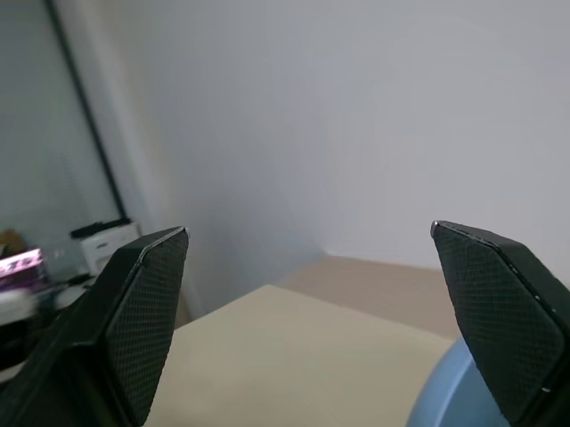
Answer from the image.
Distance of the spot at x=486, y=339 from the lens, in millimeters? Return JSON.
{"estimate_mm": 77}
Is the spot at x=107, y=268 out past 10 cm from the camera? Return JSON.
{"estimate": false}
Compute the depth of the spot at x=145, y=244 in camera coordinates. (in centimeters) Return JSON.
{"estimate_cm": 7.7}
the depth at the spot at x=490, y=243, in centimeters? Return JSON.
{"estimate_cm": 7.6}
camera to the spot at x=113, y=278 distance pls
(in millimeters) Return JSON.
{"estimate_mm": 66}
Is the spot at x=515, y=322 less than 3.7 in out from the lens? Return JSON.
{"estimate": true}
